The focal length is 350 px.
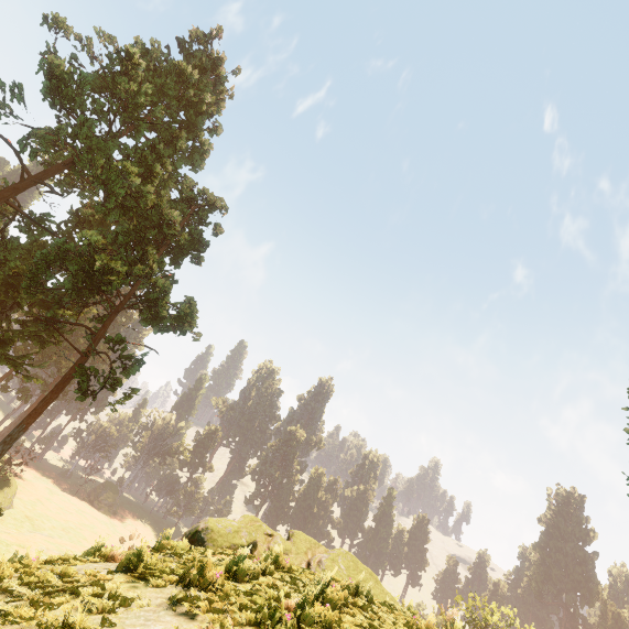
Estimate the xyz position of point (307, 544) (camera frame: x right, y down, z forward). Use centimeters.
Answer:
(-25, 856, 1276)

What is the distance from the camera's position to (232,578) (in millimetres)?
5950

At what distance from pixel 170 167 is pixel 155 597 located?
3064 centimetres

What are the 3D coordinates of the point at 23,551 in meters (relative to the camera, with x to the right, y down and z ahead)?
(-27.12, 22.10, 31.55)

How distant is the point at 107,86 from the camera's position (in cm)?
2532

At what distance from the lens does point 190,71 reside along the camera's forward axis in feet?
93.4

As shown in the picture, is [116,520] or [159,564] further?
[116,520]

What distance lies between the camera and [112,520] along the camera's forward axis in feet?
224

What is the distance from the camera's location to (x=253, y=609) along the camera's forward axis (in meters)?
4.67

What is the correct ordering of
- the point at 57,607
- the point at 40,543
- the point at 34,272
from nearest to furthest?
the point at 57,607, the point at 34,272, the point at 40,543

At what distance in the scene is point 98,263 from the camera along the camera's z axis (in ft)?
69.0

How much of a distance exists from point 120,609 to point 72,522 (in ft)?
209

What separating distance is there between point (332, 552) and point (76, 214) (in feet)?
124

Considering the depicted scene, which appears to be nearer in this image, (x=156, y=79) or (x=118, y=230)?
(x=118, y=230)

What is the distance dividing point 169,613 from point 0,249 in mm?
32237

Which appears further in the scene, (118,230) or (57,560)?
(118,230)

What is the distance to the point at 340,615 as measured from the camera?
17.5 feet

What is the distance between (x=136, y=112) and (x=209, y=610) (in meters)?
30.3

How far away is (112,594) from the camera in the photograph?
4.43m

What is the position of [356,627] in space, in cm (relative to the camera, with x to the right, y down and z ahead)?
(61, 462, 504)

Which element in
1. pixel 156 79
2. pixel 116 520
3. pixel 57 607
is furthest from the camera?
pixel 116 520

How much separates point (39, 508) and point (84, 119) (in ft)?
174

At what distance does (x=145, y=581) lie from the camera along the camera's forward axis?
535 cm
